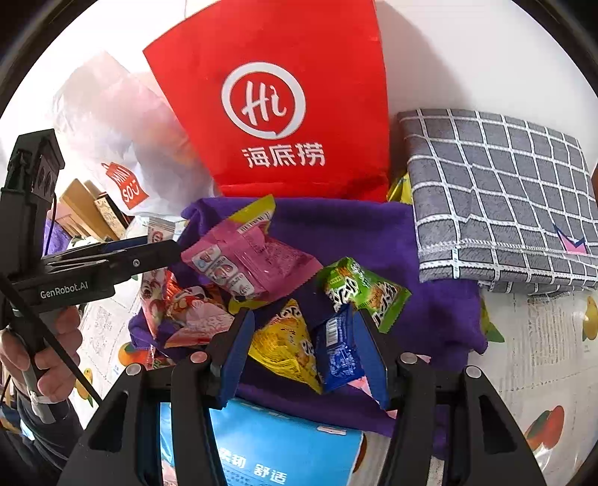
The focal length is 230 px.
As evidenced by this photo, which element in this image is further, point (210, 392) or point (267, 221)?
point (267, 221)

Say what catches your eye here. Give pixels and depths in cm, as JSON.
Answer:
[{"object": "yellow packet", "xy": [283, 343], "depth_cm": 14.6}, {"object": "blue packet", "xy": [336, 351], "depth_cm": 15.8}, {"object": "purple cloth", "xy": [355, 232], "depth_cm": 25.1}, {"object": "red Hi bag", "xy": [283, 104], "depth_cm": 17.6}, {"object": "blue box", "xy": [283, 449], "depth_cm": 10.4}, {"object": "folded grey checked cloth", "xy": [497, 197], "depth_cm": 17.2}]

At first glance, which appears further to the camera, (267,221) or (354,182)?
(354,182)

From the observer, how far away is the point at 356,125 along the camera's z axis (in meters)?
0.18

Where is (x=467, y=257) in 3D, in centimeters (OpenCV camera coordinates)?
(13.4, 0.3, 15.5)

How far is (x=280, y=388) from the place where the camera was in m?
0.17

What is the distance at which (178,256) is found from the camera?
0.515ft

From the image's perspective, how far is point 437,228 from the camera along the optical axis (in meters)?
0.17

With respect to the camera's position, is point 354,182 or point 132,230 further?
point 132,230

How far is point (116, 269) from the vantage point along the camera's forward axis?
0.10 meters

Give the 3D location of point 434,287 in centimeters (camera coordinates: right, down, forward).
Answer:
(11.7, 3.0, 18.1)

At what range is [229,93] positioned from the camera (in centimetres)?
17.1

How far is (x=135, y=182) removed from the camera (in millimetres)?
268

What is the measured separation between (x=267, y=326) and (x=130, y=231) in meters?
0.42

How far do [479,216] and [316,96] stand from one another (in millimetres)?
183

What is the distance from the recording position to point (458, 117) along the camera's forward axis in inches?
8.23

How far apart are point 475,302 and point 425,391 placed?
14.4 centimetres

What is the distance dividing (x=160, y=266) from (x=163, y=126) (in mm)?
228
